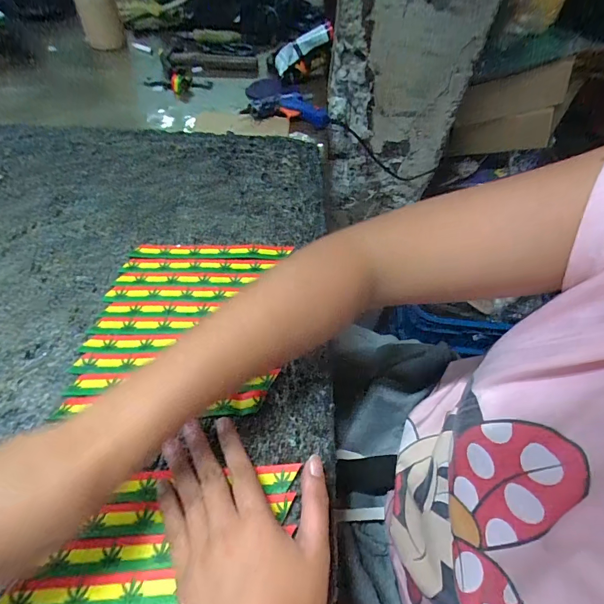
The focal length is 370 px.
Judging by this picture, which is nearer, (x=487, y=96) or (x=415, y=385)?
(x=415, y=385)

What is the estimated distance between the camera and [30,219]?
0.44 metres

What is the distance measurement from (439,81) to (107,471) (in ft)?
2.12

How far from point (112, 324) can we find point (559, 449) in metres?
0.36

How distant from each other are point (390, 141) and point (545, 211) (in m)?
0.49

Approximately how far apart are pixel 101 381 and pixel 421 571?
31.0 cm

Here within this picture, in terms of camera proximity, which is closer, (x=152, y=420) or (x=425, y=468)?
(x=152, y=420)

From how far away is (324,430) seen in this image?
0.31 metres

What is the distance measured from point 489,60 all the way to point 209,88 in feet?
1.59

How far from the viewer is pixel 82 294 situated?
1.226 ft

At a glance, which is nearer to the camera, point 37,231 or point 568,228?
point 568,228

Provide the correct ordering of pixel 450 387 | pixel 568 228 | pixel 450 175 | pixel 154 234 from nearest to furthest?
pixel 568 228 → pixel 450 387 → pixel 154 234 → pixel 450 175

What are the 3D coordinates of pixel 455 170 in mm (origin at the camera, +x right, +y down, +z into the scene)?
(344, -295, 822)

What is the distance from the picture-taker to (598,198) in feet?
0.63

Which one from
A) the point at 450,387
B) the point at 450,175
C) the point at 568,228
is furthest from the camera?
the point at 450,175

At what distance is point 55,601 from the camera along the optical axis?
0.23m

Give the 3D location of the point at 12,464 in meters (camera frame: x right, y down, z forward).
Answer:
(-0.141, 0.079, 0.179)

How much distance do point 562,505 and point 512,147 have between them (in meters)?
0.78

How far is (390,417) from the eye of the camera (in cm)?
44.2

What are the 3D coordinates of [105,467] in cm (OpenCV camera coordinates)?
(-10.2, 8.6, 19.1)

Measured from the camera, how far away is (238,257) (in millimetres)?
413

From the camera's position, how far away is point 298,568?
0.726ft

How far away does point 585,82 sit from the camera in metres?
0.71
